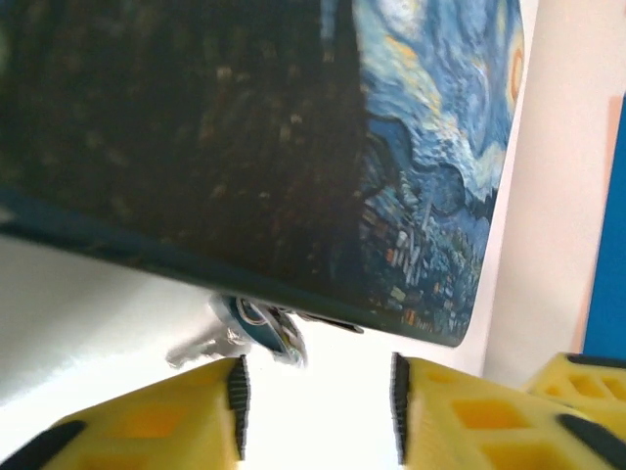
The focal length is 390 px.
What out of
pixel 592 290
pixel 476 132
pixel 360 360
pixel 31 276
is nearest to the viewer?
pixel 31 276

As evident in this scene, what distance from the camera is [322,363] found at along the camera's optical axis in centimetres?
20.6

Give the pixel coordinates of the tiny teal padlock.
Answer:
(259, 328)

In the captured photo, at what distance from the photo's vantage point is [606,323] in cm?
55.9

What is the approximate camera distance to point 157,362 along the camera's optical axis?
0.123 metres

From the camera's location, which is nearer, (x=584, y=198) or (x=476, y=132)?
(x=476, y=132)

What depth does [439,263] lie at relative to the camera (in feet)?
0.337

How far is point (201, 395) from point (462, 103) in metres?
0.092

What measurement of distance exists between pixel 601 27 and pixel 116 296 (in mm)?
752

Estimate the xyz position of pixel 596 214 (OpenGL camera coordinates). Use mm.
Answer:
(423, 27, -570)

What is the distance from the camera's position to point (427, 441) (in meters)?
0.067

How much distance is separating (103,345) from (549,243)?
656 mm

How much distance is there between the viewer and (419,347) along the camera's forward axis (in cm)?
33.6

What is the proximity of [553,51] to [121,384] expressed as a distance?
2.431ft

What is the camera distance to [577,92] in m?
0.588

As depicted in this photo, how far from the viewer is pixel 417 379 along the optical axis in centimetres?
7.7

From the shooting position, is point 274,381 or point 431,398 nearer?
point 431,398

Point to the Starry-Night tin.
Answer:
[293, 146]

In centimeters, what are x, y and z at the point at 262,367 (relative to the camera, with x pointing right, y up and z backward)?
(-2.2, -5.8, -16.6)
